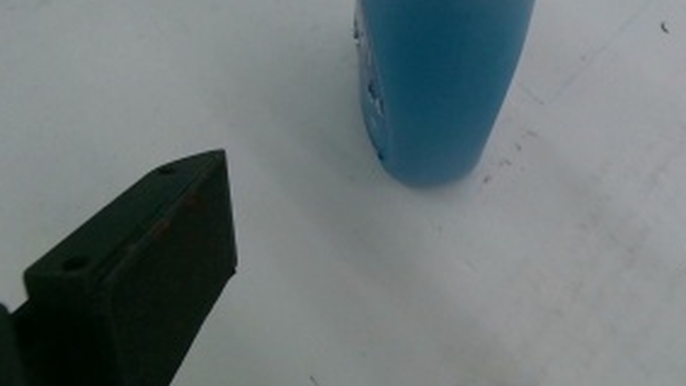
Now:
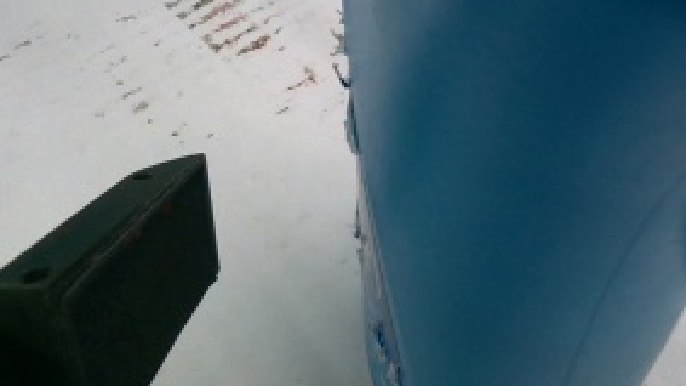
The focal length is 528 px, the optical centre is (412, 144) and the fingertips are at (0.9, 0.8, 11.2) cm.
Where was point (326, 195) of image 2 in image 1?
[330, 12]
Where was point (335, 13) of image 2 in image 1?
out of view
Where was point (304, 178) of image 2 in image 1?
[313, 0]
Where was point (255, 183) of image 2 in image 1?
[276, 3]
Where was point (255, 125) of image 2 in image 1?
out of view
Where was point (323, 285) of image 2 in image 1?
[330, 73]
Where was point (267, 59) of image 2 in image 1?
out of view
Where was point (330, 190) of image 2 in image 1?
[333, 9]
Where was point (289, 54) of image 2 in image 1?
out of view
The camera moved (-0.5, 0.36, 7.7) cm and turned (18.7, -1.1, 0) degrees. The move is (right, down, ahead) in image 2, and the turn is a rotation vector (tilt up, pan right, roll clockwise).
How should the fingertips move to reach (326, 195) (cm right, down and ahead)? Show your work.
Match in image 1: (330, 12)
Lens distortion: small
With the camera's turn undone = (330, 12) rotated by (-18.7, 1.1, 0) degrees = (342, 187)
Disparity in x = 342 − 326 = 16 px
Pixels from centre = 342 − 412 = -70 px
Depth = (focal length × move right − pixels from centre × move ahead) / disparity = (528 × (-0.5) − (-70) × 7.7) / 16 = (-264 − (-539)) / 16 = 275 / 16 = 17.2 cm
Right of the camera = (x − centre x) × depth / focal length = (326 − 412) × 17.2 / 528 = -2.8 cm
Down from the camera = (y − centre y) × depth / focal length = (195 − 144) × 17.2 / 528 = 1.7 cm
Offset = (right, down, depth) − fingertips = (-2.8, 1.7, 17.2) − (0.9, 0.8, 11.2) = (-3.7, 0.9, 6.0) cm
Between the fingers? no
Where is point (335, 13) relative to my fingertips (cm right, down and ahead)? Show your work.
Match in image 1: out of view, so can't triangulate
Depth ≈ 24.8 cm
Right of the camera = (x − centre x) × depth / focal length = (335 − 412) × 24.8 / 528 = -3.6 cm
Down from the camera = (y − centre y) × depth / focal length = (13 − 144) × 24.8 / 528 = -6.2 cm
Offset = (right, down, depth) − fingertips = (-3.6, -6.2, 24.8) − (0.9, 0.8, 11.2) = (-4.5, -7.0, 13.6) cm
Between the fingers? no
